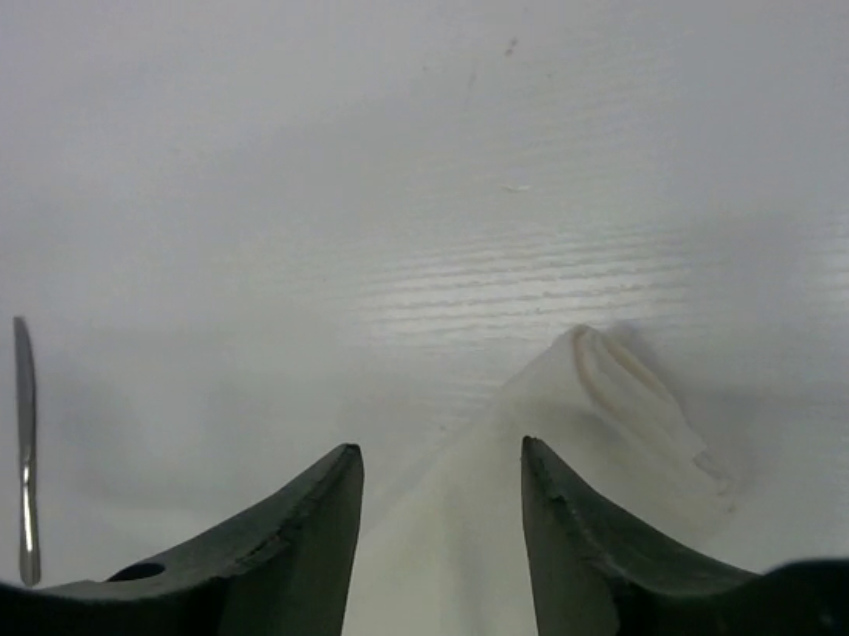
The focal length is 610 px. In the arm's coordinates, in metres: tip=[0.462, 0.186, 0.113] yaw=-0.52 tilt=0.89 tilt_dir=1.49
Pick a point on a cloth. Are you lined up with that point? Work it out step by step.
Cloth: pixel (630, 418)
Where the gripper would land if lowered vertically: (556, 408)
Error right in the image ≈ 0.027 m
Error up in the image ≈ -0.002 m
Image right, in the arm's axes = (cos(yaw), sin(yaw)) = (cos(-0.52), sin(-0.52)) = (0.868, -0.497)
Image up, in the arm's axes = (-sin(yaw), cos(yaw)) = (0.497, 0.868)
Move = error right * image right + error up * image up = 0.027 * (0.868, -0.497) + (-0.002) * (0.497, 0.868) = (0.022, -0.015) m
New position = tip + move = (0.462, 0.186) + (0.022, -0.015) = (0.484, 0.171) m
Length of the move = sqrt(0.022^2 + (-0.015)^2) = 0.027 m
Lined up (within 0.02 m)? 0.027 >= 0.02, so no
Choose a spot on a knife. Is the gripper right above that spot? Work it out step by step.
Knife: pixel (23, 449)
Where the gripper would land if lowered vertically: (556, 408)
Error right in the image ≈ -0.357 m
Error up in the image ≈ -0.047 m
Image right, in the arm's axes = (cos(yaw), sin(yaw)) = (cos(-0.52), sin(-0.52)) = (0.868, -0.497)
Image up, in the arm's axes = (-sin(yaw), cos(yaw)) = (0.497, 0.868)
Move = error right * image right + error up * image up = -0.357 * (0.868, -0.497) + (-0.047) * (0.497, 0.868) = (-0.333, 0.137) m
New position = tip + move = (0.462, 0.186) + (-0.333, 0.137) = (0.129, 0.323) m
Length of the move = sqrt((-0.333)^2 + 0.137^2) = 0.360 m
Lined up (within 0.02 m)? 0.360 >= 0.02, so no
